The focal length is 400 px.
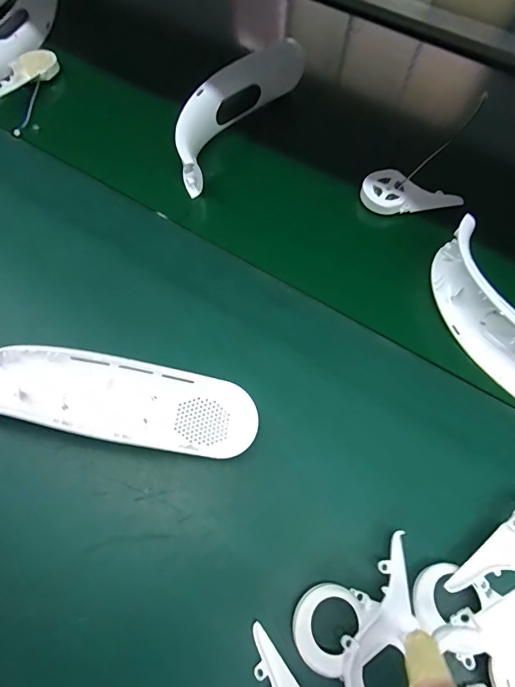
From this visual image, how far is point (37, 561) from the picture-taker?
0.253m

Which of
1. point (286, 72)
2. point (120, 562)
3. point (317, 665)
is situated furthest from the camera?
point (286, 72)

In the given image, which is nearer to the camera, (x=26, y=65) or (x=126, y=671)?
(x=126, y=671)

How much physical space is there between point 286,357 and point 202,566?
0.496ft

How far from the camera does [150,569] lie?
25.3cm

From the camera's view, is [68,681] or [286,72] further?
[286,72]

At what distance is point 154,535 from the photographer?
25.8cm

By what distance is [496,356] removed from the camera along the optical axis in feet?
1.027

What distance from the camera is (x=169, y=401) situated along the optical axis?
0.911ft

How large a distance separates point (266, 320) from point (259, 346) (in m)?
0.023

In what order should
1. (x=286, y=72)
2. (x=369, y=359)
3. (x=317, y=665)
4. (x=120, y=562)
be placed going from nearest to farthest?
(x=317, y=665), (x=120, y=562), (x=369, y=359), (x=286, y=72)

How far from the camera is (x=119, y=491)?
0.881 feet

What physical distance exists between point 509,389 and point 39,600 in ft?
1.172

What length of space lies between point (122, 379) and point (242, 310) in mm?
107

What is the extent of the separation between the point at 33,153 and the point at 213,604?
1.424 ft

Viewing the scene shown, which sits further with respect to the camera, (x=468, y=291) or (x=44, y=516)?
(x=468, y=291)

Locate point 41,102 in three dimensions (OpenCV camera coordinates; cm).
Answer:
(-23.6, -26.3, 43.7)

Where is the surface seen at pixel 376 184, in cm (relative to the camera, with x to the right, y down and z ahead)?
(11.1, -14.7, 37.1)

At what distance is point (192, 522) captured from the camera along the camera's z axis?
262 millimetres

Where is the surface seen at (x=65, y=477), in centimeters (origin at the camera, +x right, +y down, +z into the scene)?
(-13.1, 9.1, 27.3)

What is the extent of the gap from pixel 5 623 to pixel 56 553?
4.6cm

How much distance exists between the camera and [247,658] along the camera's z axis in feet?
0.761

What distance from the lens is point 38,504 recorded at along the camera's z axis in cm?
26.8
